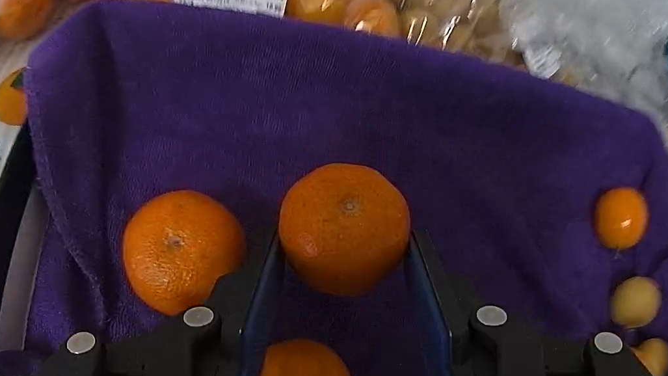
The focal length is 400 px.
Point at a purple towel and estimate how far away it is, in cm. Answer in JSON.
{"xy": [149, 99], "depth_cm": 15.5}
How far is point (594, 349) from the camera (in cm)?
6.2
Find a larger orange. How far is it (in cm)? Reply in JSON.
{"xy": [344, 222], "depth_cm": 10.3}
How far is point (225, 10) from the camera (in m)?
0.156
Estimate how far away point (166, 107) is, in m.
0.157
